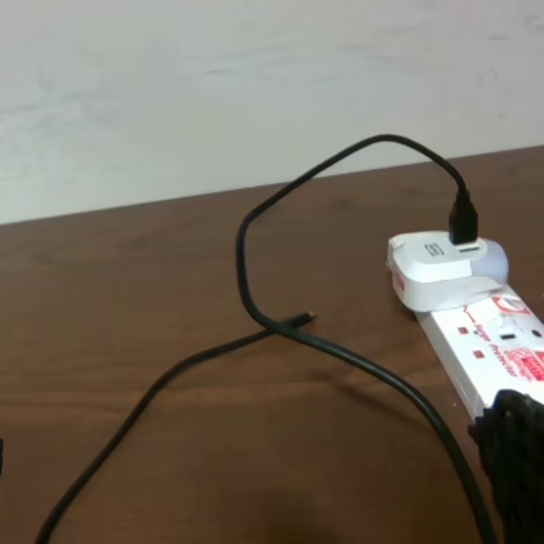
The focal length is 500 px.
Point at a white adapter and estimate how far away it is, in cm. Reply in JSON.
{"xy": [447, 274], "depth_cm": 31.6}
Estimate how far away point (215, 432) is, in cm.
30.6
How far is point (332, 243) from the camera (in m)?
0.473
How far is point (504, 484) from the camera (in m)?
0.088
